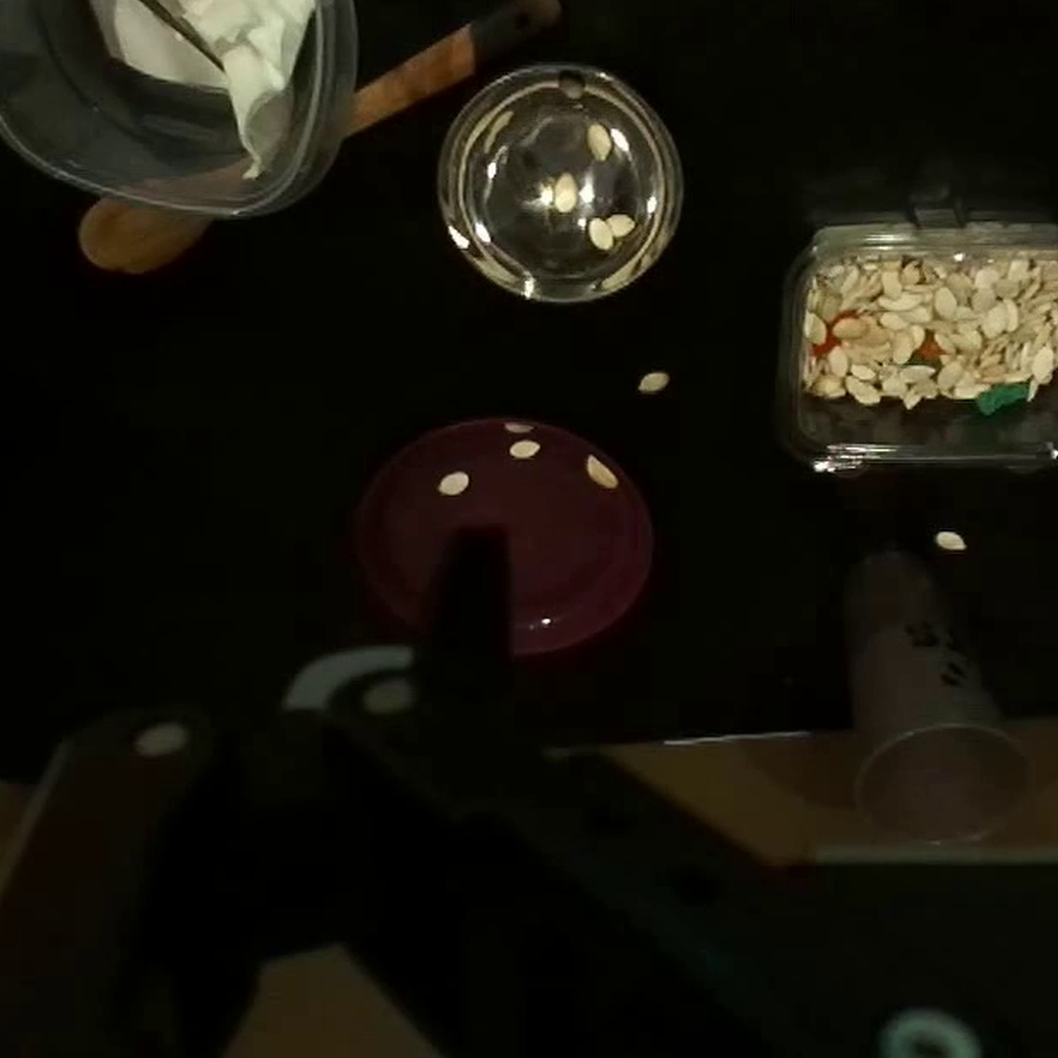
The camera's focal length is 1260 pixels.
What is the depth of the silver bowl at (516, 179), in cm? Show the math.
Actual size ≈ 12.3 cm
Edges: (472, 98), (646, 271)
Apparent size = √((646 - 472)² + (271 - 98)²) = 245 px
Distance from the camera = focal length × actual size / apparent size = 1260 × 12.3 / 245 = 63.3 cm
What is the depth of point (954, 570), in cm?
83.8
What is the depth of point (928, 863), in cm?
9.7
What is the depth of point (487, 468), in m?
0.793
